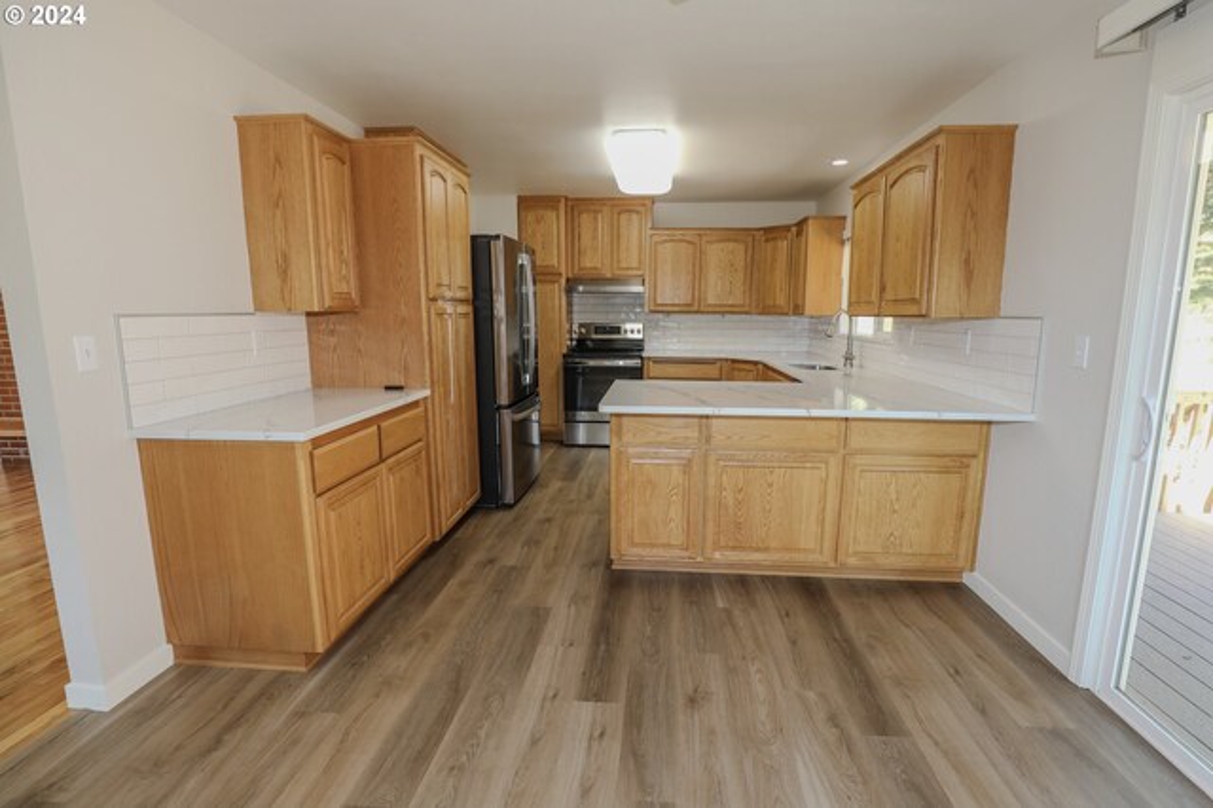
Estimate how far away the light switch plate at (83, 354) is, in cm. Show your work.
Edges: (83, 335), (88, 371)
Real size ≈ 11.9 cm
Size in pixels = sqrt((88 - 83)^2 + (371 - 335)^2) = 36 px
Focal length ≈ 560 px
Distance from the camera = focal length * real size / size in pixels = 560 * 11.9 / 36 = 185.1 cm
